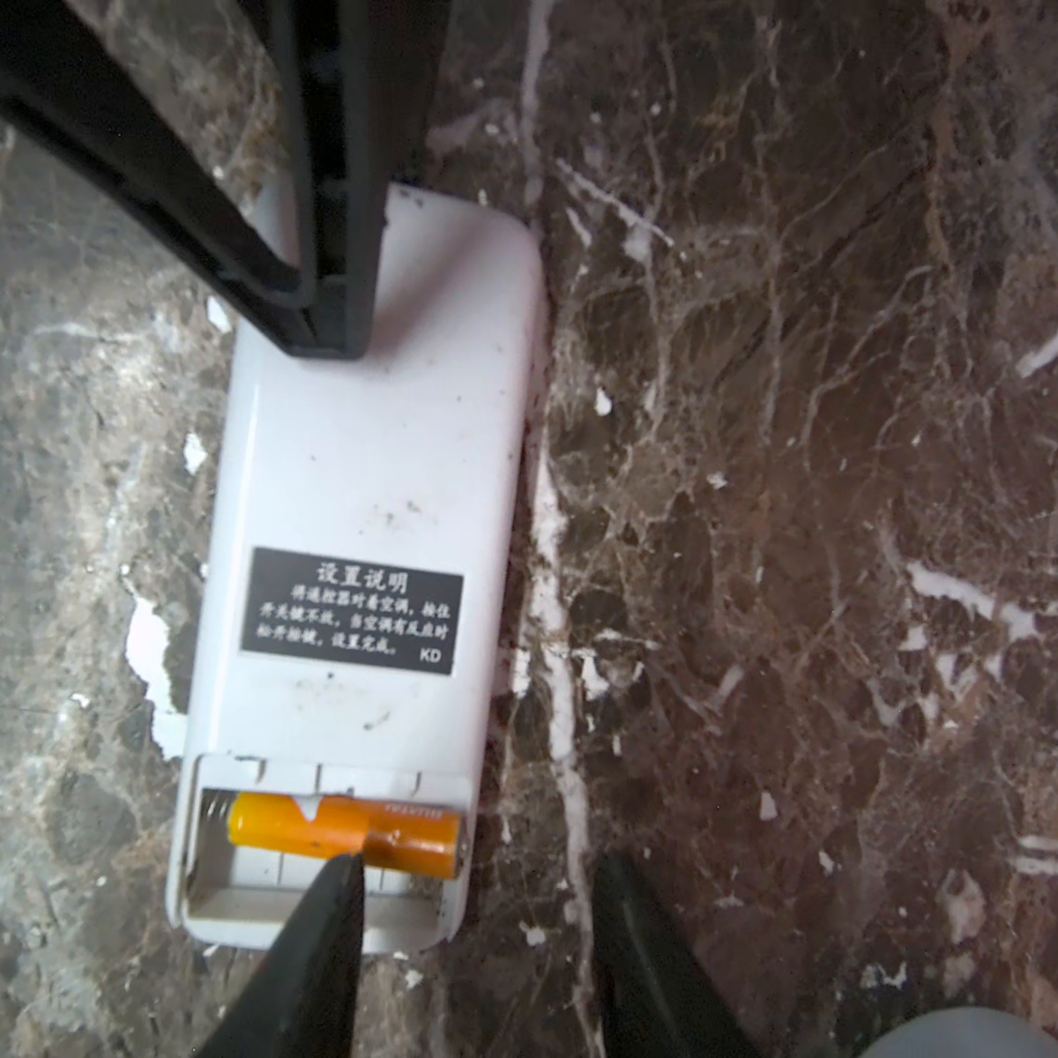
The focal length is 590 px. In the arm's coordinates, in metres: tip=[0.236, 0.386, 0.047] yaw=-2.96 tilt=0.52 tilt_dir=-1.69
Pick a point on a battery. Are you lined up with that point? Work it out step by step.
Battery: at (406, 839)
Going straight down, the gripper lands at: (458, 857)
Offset right in the image ≈ -0.008 m
Offset up in the image ≈ 0.004 m
Image right, in the arm's axes = (cos(yaw), sin(yaw)) = (cos(-2.96), sin(-2.96)) = (-0.984, -0.181)
Image up, in the arm's axes = (-sin(yaw), cos(yaw)) = (0.181, -0.984)
Move = offset right × image right + offset up × image up = -0.008 × (-0.984, -0.181) + 0.004 × (0.181, -0.984) = (0.009, -0.002) m
Goal = tip + move = (0.236, 0.386) + (0.009, -0.002) = (0.245, 0.384) m
Length of the move = √(0.009² + (-0.002)²) = 0.009 m
Lined up (within 0.02 m)? 0.009 < 0.02, so yes
